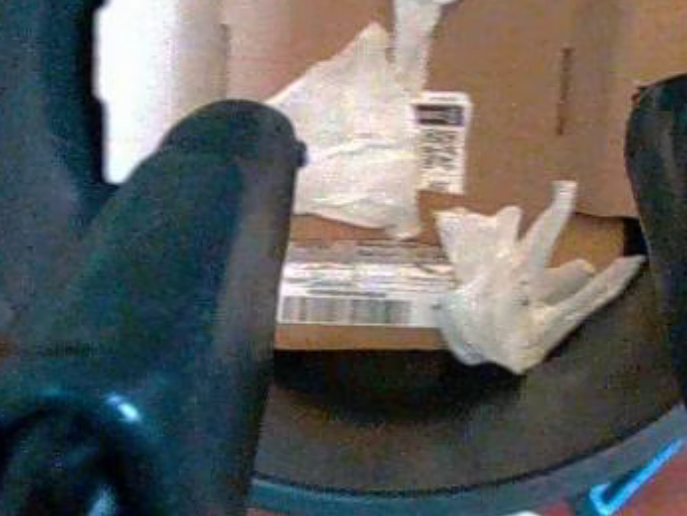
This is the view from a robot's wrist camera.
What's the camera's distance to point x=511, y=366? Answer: About 31.9cm
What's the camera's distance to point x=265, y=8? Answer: About 34.7cm
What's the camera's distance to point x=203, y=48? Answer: About 33.9cm
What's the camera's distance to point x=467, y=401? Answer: About 31.5cm
